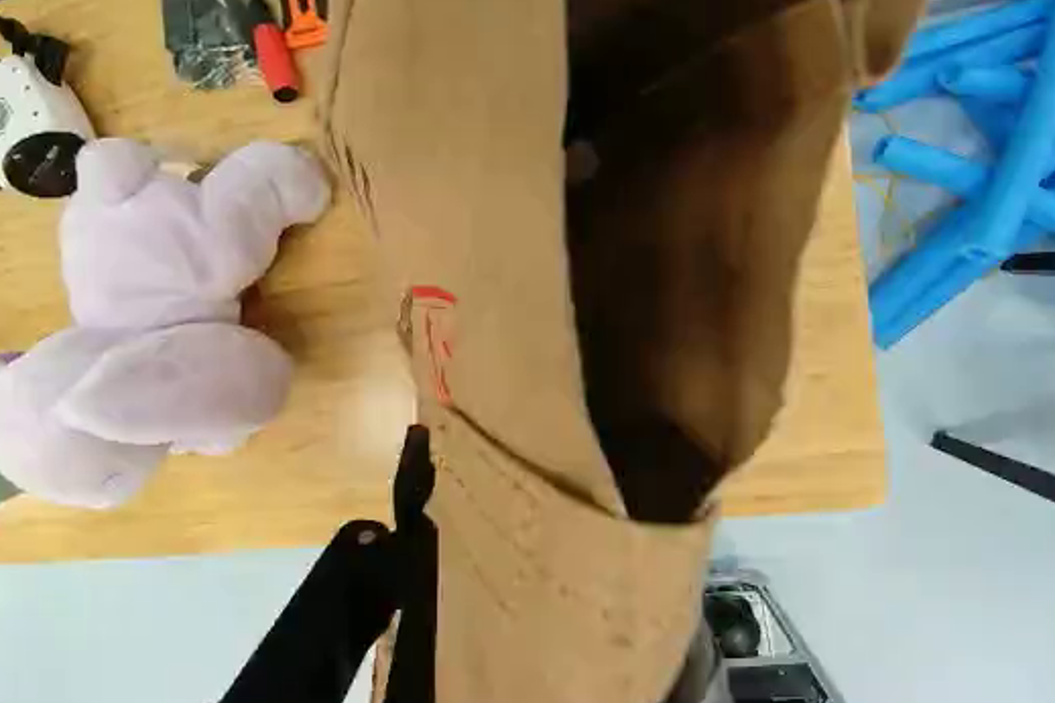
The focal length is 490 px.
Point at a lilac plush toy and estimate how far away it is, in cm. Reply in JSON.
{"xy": [159, 311], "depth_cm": 34.8}
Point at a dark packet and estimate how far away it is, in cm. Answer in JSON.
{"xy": [202, 5], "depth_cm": 43.2}
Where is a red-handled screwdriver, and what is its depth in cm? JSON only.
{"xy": [273, 49], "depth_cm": 41.7}
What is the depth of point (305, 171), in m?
0.403
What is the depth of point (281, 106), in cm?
44.3
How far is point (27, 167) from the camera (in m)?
0.429
